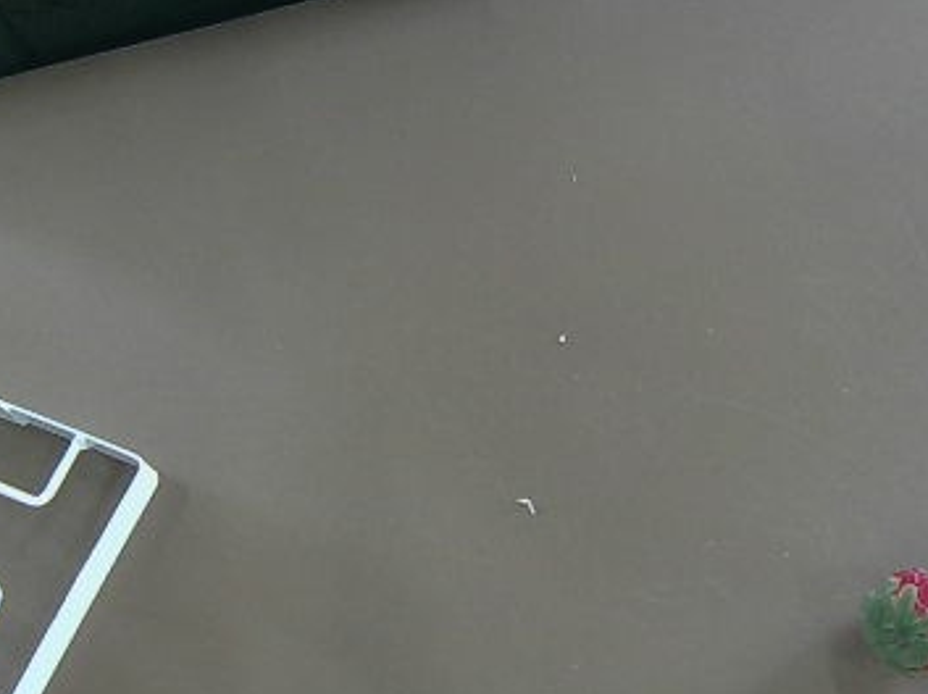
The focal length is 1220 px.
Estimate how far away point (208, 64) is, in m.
0.488
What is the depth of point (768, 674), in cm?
39.5
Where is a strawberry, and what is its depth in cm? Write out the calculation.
Pixel: (918, 621)
Opposite edges: (914, 569), (914, 671)
Apparent size = 671 - 569 = 102 px
True size ≈ 3.1 cm
Distance = focal length × true size / apparent size = 1220 × 3.1 / 102 = 37.1 cm
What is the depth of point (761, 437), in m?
0.425
